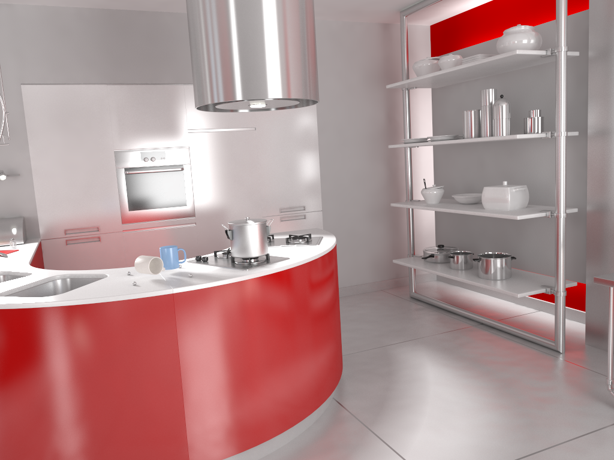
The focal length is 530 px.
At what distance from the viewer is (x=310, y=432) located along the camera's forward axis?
267cm

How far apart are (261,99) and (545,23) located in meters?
2.31

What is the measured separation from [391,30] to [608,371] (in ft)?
12.0

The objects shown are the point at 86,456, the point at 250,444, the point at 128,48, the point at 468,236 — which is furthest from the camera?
the point at 468,236

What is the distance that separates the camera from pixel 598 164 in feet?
11.1

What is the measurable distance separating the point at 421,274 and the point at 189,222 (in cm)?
248

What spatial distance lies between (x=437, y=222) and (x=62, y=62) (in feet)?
11.4

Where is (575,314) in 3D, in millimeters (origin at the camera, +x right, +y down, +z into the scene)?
(2057, 651, 4077)

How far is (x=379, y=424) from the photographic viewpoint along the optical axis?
8.87ft

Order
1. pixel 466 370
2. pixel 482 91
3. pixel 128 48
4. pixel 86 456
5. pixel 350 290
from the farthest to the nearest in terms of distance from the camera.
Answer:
pixel 350 290 → pixel 128 48 → pixel 482 91 → pixel 466 370 → pixel 86 456

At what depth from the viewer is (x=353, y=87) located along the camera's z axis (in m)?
5.03

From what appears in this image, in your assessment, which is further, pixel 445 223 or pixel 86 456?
pixel 445 223

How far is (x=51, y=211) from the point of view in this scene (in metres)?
4.10

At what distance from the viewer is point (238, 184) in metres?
4.67

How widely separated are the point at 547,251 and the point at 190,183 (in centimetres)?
287

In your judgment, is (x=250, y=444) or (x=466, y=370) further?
(x=466, y=370)

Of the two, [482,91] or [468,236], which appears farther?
[468,236]

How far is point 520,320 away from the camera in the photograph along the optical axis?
4.19m

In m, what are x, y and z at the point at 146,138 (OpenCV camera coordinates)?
(-1.31, -0.75, 4.32)

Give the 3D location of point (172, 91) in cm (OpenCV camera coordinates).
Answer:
(-110, -114, 437)

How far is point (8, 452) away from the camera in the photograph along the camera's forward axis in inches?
84.3

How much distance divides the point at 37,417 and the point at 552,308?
373 centimetres

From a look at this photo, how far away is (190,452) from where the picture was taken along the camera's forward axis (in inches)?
88.0
